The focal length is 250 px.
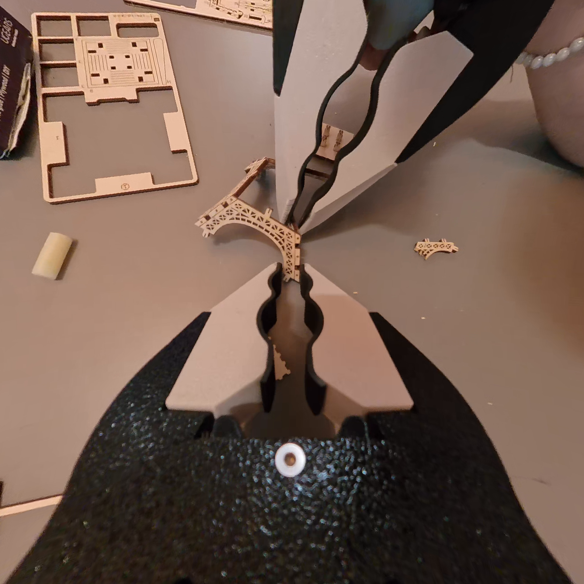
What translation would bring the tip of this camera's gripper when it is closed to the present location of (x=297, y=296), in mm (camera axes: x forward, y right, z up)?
(4, 4, -17)

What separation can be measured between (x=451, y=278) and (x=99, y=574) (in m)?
0.206

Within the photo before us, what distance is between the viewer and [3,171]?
151mm

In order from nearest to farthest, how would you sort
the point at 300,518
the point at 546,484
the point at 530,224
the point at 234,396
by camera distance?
1. the point at 300,518
2. the point at 234,396
3. the point at 546,484
4. the point at 530,224

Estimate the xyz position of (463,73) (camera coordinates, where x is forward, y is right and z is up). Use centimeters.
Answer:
(9.1, 6.3, 8.1)

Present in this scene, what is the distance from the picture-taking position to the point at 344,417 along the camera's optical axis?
0.225 ft

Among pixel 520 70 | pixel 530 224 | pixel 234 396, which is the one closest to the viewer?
pixel 234 396

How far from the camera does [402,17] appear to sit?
98 millimetres

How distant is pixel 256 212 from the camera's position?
0.133 meters

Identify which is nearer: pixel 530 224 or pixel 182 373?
pixel 182 373

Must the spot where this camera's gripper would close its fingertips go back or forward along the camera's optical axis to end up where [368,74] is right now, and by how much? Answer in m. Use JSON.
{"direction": "forward", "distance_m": 0.068}

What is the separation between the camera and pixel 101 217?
0.152 metres

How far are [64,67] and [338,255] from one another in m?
0.239

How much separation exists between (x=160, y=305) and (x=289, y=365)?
8.3cm

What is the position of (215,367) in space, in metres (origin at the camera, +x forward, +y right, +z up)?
(0.074, -0.023, -0.023)

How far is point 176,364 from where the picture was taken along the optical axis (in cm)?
7.5

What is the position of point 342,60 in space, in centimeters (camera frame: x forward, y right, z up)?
(9.4, 2.0, 8.9)

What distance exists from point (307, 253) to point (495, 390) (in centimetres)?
15.0

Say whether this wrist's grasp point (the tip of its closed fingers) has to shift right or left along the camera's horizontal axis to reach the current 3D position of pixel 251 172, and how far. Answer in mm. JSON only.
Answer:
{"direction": "left", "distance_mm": 25}

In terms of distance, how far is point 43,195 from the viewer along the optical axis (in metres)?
0.148

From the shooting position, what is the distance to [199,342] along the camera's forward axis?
8.3cm

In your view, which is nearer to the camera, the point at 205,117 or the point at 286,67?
the point at 286,67

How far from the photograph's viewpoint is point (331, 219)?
0.175 m

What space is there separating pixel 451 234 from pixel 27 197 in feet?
0.933

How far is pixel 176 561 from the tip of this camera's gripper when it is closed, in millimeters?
129

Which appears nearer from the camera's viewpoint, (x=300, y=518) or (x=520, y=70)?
(x=300, y=518)

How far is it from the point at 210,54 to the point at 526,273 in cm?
30.4
